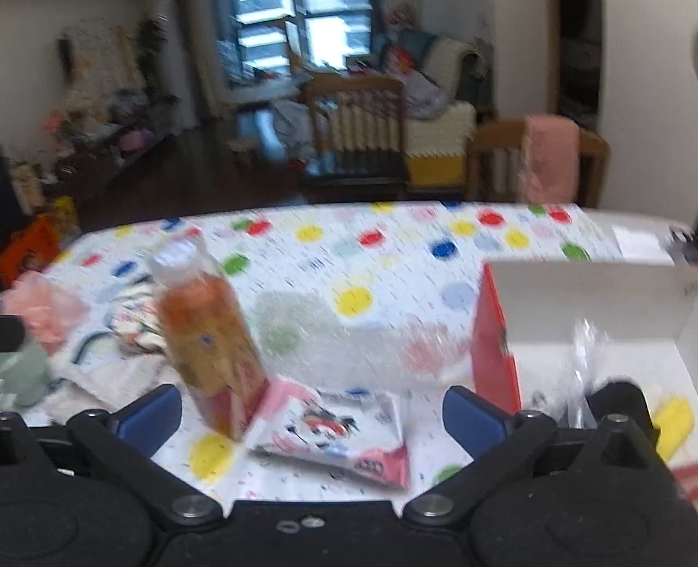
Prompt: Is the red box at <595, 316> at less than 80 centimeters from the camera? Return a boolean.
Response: true

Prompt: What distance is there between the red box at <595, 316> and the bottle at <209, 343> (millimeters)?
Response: My estimate is 370 millimeters.

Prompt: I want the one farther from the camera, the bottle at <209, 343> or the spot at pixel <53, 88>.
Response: I think the spot at pixel <53, 88>.

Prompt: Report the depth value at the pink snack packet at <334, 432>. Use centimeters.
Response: Depth: 30.9 centimeters.

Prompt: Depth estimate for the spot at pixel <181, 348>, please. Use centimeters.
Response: It's 27.0 centimeters away.

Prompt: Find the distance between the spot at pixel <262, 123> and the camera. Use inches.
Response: Somewhere near 143.8 inches.

